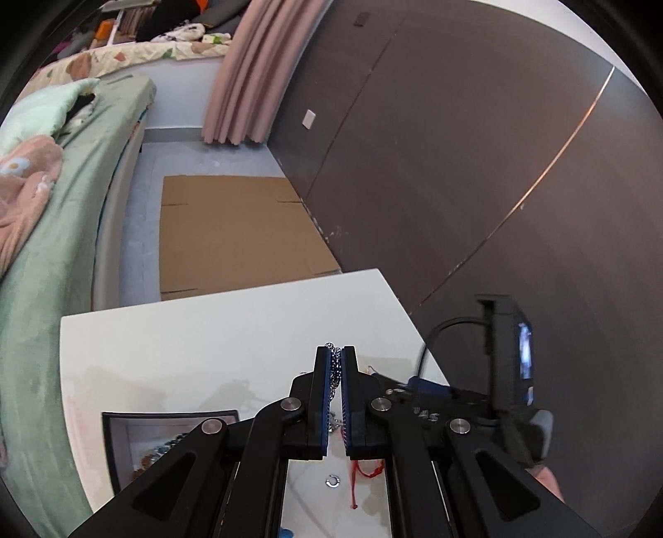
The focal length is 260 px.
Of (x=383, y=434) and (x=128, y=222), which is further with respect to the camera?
(x=128, y=222)

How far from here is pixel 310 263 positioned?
1009 mm

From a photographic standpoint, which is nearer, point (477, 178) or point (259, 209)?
point (477, 178)

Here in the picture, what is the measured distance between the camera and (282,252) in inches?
38.75

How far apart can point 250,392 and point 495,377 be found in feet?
0.684

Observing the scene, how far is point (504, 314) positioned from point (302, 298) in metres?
0.227

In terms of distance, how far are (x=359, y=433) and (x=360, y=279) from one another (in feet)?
1.029

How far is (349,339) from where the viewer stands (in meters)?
0.304

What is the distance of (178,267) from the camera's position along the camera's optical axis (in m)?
0.746

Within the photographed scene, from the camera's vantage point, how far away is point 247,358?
0.783 ft

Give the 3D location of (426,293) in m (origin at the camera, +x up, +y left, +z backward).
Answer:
(-0.018, -0.281, -0.740)

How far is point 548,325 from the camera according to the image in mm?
444

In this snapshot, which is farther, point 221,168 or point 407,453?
point 221,168

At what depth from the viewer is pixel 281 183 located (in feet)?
4.222

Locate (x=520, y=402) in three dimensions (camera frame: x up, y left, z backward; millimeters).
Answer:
(-77, -125, -124)

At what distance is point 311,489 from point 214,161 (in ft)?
4.901

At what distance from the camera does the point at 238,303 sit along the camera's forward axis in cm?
27.0

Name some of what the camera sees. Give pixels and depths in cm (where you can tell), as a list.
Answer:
- silver chain necklace (334, 364)
- white table (207, 335): 23.3 cm
- dark panel wall (477, 166): 53.8 cm
- black jewelry box (166, 439): 14.1 cm
- green sheet (54, 257)
